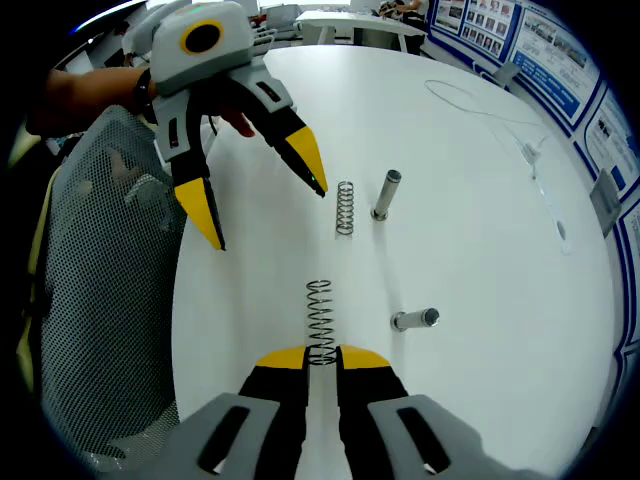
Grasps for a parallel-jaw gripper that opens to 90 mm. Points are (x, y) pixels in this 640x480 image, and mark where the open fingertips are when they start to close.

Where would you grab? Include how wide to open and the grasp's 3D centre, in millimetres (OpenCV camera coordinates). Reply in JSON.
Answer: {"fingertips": [[410, 297], [413, 343]], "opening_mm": 34, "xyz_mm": [63, 52, 136]}

